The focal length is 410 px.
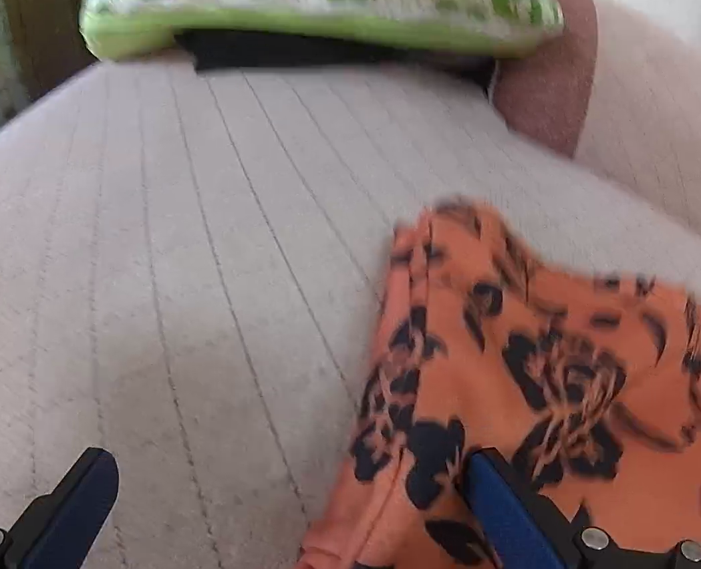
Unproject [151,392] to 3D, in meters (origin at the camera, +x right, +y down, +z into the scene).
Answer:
(-0.068, 0.036, 0.126)

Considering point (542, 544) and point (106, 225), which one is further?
point (106, 225)

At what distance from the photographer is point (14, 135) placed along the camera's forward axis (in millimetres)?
260

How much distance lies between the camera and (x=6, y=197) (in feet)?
0.649

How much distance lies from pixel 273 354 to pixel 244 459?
0.134 ft

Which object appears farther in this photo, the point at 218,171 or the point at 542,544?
the point at 218,171

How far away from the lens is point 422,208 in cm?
22.4

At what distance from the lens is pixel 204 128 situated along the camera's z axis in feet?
0.849

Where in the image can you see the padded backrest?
(691,155)

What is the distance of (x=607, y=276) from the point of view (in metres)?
0.211

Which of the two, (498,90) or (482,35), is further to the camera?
(498,90)

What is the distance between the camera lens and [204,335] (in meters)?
0.146

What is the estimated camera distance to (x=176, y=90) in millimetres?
304

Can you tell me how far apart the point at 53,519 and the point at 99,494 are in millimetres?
23

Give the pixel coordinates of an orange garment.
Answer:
[591,409]

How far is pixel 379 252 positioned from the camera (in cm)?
19.2

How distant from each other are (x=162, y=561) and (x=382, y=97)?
34.2cm

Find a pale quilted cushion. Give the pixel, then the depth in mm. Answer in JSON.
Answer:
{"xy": [90, 309], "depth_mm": 146}

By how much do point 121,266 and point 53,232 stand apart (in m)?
0.059

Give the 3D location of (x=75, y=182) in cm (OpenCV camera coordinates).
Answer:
(-16.6, -6.9, 21.0)
